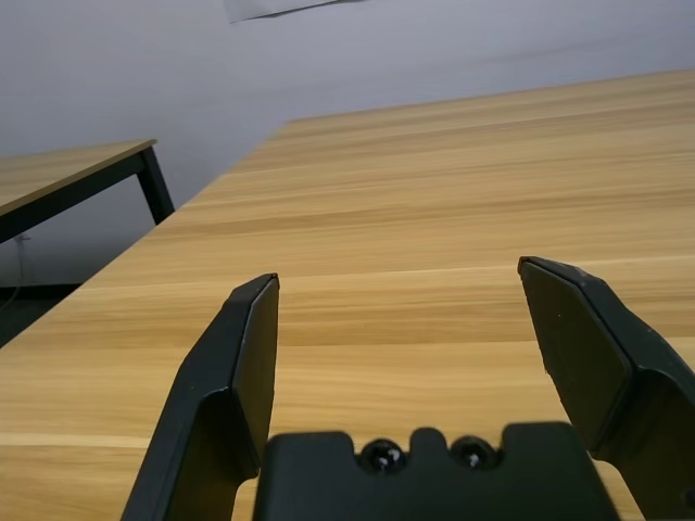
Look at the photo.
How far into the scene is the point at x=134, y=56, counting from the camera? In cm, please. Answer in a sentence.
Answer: The camera is 100.7cm from the point at x=134, y=56.
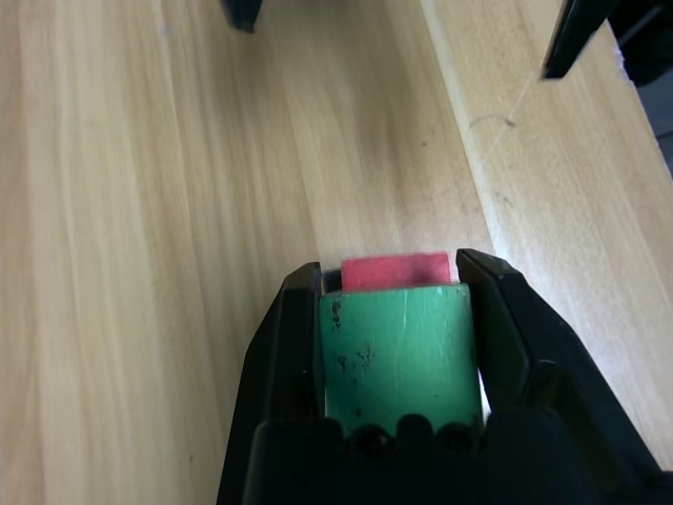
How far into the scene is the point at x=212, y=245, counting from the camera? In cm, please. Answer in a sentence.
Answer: The camera is 20.3cm from the point at x=212, y=245.
